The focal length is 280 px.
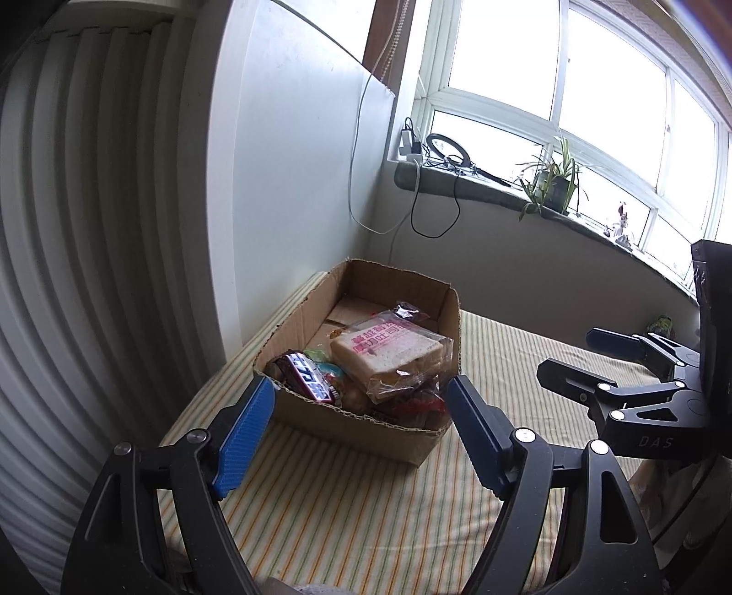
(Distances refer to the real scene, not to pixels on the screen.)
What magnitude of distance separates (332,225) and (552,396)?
0.469 m

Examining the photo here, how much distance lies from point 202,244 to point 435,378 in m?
0.238

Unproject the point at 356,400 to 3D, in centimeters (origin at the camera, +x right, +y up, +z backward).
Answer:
(-0.4, -8.7, -24.7)

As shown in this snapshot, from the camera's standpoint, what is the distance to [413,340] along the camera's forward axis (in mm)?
253

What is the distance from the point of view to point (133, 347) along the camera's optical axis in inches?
10.64

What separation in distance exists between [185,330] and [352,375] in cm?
20.1

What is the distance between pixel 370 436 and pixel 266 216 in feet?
0.823

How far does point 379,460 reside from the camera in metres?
0.219

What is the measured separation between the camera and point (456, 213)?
2.382 ft

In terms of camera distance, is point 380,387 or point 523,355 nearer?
point 380,387

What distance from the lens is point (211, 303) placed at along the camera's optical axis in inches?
9.43

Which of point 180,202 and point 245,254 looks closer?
point 180,202

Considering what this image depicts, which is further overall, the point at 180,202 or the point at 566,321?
the point at 566,321

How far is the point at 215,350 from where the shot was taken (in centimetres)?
27.3

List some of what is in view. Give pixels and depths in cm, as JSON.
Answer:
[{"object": "low cardboard box", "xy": [316, 417], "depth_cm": 20.3}, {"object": "striped cloth", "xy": [366, 494], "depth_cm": 18.9}]

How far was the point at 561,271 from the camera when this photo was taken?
68.9 centimetres

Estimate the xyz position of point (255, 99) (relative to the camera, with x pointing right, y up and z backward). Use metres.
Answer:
(-0.096, 0.188, -0.195)

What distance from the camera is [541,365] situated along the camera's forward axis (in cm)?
14.0
